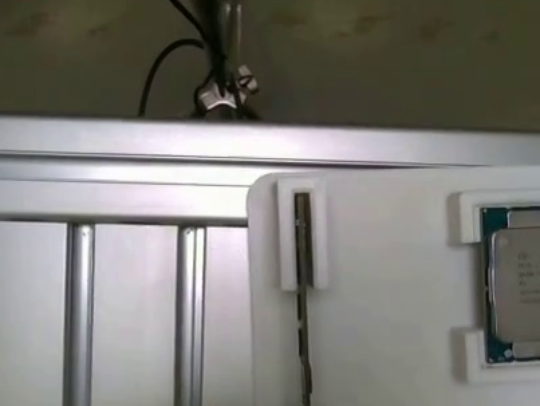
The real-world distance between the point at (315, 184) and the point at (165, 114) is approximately 94.5 centimeters.
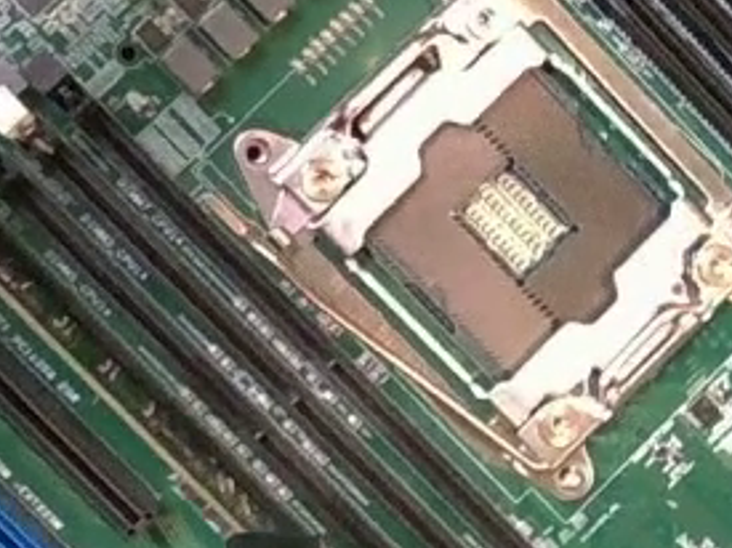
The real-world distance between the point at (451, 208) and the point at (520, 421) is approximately 4.5 centimeters.
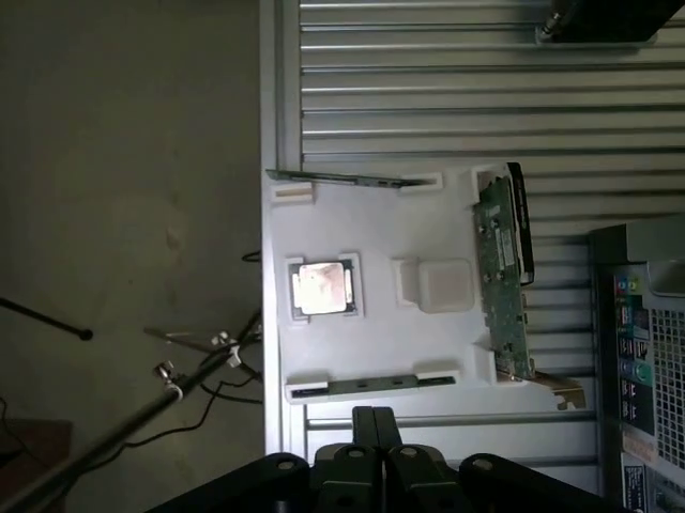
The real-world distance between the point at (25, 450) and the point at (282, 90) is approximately 137.5 centimeters.
